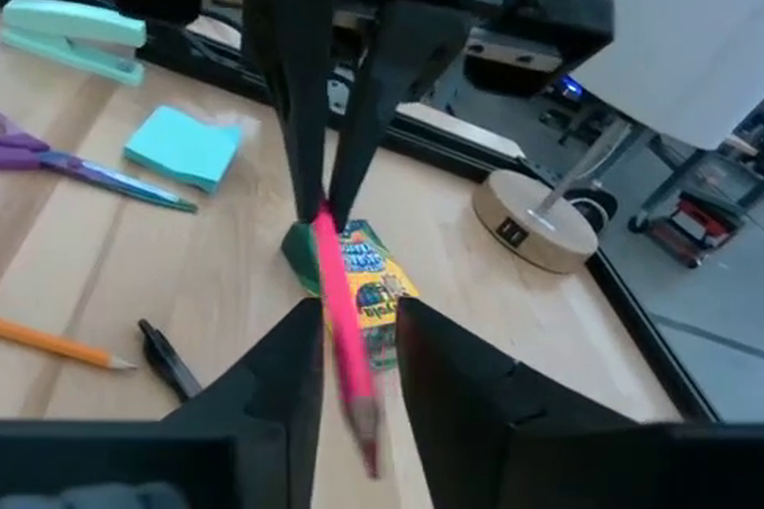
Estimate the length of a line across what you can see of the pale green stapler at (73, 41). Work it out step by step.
Physical size ~ 5.4 cm
Edges: (66, 65), (84, 5)
Size in the image = sqrt((84 - 66)**2 + (65 - 5)**2) = 63 px
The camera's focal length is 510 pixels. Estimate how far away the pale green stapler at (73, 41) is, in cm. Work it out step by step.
Distance from the camera = focal length * physical size / size in the image = 510 * 5.4 / 63 = 43.7 cm
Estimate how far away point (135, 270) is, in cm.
31.3
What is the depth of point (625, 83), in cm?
43.1
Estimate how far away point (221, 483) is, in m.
0.036
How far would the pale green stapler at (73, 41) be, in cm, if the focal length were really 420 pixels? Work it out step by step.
Distance from the camera = focal length * physical size / size in the image = 420 * 5.4 / 63 = 36.0 cm
